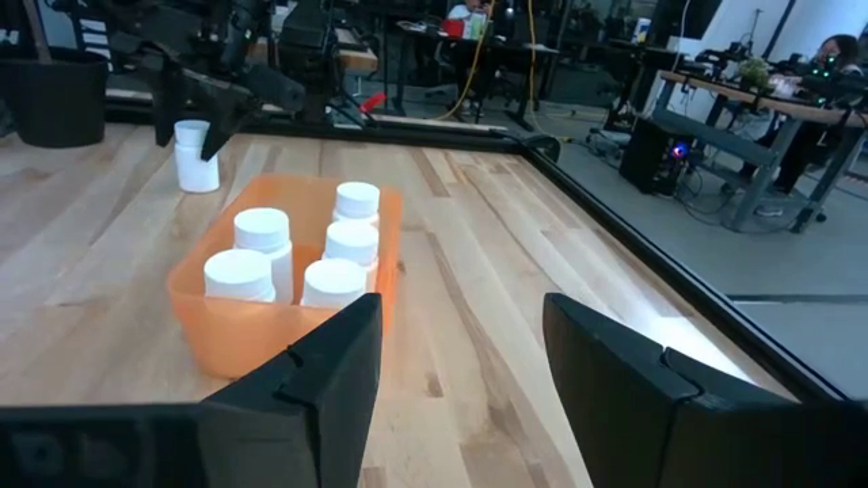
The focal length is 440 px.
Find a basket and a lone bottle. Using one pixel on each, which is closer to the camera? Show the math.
Basket: pixel (258, 332), depth ~ 24.0 cm
Lone bottle: pixel (195, 155), depth ~ 45.5 cm
Comparison: 24.0 < 45.5
Closer to the camera: basket
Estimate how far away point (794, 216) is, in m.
2.868
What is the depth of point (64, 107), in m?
0.505
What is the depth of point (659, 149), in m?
2.901
